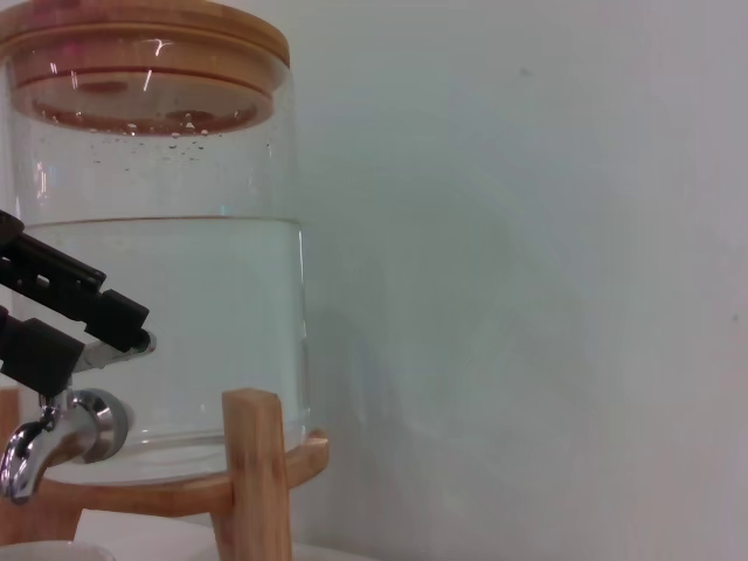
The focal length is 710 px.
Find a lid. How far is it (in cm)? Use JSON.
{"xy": [138, 67], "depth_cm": 32.5}
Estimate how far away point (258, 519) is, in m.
0.315
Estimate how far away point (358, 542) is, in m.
0.509
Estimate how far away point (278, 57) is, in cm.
37.4
